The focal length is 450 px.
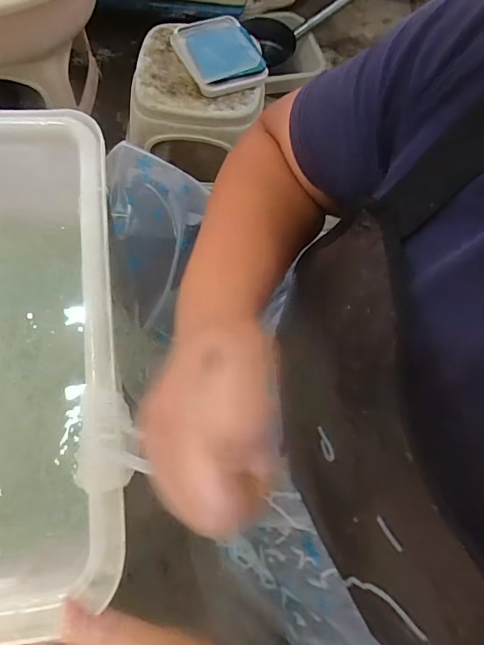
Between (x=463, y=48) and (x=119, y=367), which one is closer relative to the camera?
(x=463, y=48)

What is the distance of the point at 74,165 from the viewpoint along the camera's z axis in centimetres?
52.3

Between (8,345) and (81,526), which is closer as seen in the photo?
(81,526)

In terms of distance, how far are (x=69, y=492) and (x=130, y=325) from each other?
21.9 centimetres

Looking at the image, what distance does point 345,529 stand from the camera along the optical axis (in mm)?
297

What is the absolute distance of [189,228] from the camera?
460 millimetres

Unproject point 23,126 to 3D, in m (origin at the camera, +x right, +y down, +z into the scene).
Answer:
(-0.253, -0.227, 0.467)

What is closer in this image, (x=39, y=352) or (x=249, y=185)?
(x=249, y=185)

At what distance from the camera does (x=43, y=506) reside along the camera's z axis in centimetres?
57.2

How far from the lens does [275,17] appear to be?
1.078 metres

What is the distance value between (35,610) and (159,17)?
120.8cm

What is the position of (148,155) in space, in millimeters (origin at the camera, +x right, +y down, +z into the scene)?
(-113, -202, 506)

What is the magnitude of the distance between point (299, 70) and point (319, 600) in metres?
1.055

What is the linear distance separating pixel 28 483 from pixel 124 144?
0.435 metres

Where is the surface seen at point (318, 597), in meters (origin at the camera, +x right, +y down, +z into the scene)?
(0.056, 0.211, 0.419)

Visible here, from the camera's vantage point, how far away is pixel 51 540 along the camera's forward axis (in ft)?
1.811

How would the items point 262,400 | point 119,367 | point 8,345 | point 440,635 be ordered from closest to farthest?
point 262,400
point 440,635
point 119,367
point 8,345

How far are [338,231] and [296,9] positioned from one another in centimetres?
123.1

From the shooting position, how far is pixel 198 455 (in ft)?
0.660

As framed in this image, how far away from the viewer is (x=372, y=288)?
0.253 metres

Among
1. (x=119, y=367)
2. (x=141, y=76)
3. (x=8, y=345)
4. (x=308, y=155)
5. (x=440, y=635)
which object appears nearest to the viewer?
(x=440, y=635)

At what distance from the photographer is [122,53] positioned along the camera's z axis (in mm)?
1089

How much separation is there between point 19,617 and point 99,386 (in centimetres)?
16.9
